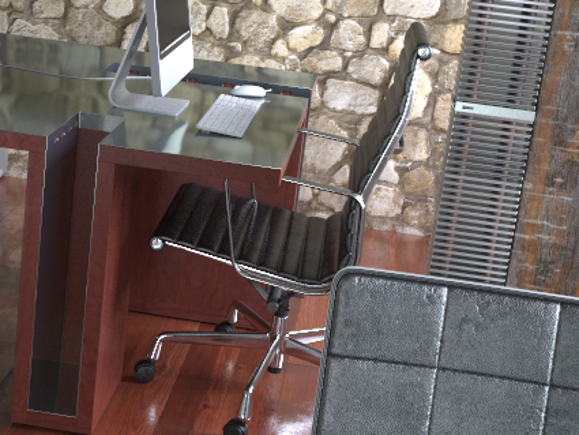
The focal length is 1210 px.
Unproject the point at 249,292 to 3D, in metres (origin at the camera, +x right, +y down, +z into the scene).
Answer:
(-0.12, 0.23, 3.68)

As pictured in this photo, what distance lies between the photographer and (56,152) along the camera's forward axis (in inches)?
112

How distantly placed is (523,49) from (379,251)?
2927 mm

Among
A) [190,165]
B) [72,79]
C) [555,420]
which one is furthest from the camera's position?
[72,79]

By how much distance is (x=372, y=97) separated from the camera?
477 centimetres

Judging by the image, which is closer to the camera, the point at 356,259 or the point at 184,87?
the point at 356,259

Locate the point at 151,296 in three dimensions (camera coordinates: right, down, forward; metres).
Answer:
(-0.42, 0.24, 3.71)

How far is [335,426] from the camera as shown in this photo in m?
1.53

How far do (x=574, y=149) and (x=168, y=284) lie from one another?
2.11 m

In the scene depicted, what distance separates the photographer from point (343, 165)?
15.9 feet

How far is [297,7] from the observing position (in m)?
4.69

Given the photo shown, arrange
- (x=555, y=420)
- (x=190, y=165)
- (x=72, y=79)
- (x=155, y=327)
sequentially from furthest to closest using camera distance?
(x=155, y=327) > (x=72, y=79) > (x=190, y=165) > (x=555, y=420)

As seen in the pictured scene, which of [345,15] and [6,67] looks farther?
[345,15]

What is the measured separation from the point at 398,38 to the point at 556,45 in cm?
300

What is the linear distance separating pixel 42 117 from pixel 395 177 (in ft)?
7.21

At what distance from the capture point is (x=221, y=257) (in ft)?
9.67

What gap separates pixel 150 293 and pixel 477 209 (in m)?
2.06

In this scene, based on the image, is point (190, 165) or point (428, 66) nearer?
point (190, 165)

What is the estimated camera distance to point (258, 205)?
11.2ft

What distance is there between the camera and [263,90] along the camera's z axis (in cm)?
347

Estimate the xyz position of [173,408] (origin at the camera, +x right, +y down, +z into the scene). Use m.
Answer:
(-0.30, 0.49, 3.15)

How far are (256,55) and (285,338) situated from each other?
1785mm

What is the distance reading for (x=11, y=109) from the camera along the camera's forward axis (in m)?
2.94
